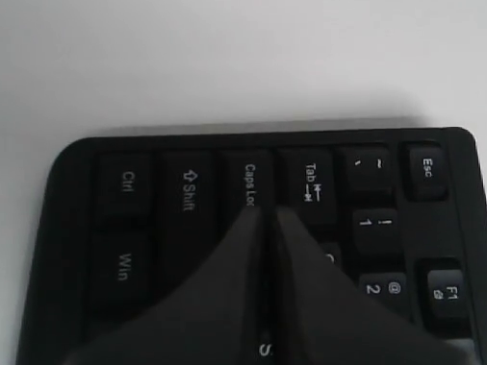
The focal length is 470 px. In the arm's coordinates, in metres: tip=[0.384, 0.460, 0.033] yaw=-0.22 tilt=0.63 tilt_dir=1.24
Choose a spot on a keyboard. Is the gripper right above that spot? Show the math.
Keyboard: pixel (391, 200)
Spot straight below the gripper: (253, 264)
Error right in the image: about 0.042 m
Error up in the image: about 0.021 m
Image right, in the arm's axes = (cos(yaw), sin(yaw)) = (cos(-0.22), sin(-0.22)) = (0.976, -0.218)
Image up, in the arm's axes = (-sin(yaw), cos(yaw)) = (0.218, 0.976)
Move = error right * image right + error up * image up = 0.042 * (0.976, -0.218) + 0.021 * (0.218, 0.976) = (0.046, 0.011) m
Goal = tip + move = (0.384, 0.460) + (0.046, 0.011) = (0.430, 0.471) m
Distance to move = sqrt(0.046^2 + 0.011^2) = 0.047 m
Lined up (within 0.02 m)? 0.047 >= 0.02, so no
